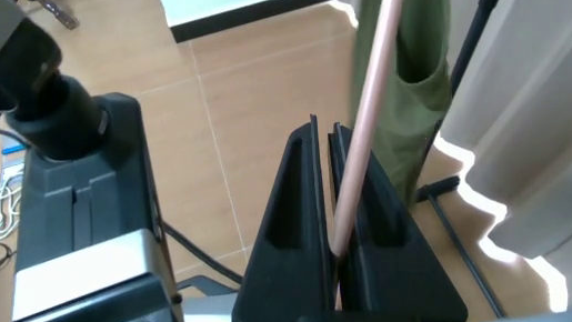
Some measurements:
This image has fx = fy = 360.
Depth-wise, the spot at (47,136) or the spot at (199,137): which comes first?
Options: the spot at (47,136) | the spot at (199,137)
-> the spot at (47,136)
Estimate how far from the lens the spot at (153,12) is.
Options: 2.58 m | 0.90 m | 1.81 m | 1.28 m
-> 1.81 m
Compute the depth of the spot at (129,299) in camera coordinates.
Options: 0.36 m | 0.18 m
-> 0.36 m
depth from camera for the spot at (72,116)
Options: 0.40 m | 0.84 m
-> 0.40 m
Less than 2 m from the camera: is that where the spot at (199,233) is?
Options: No | Yes
-> Yes
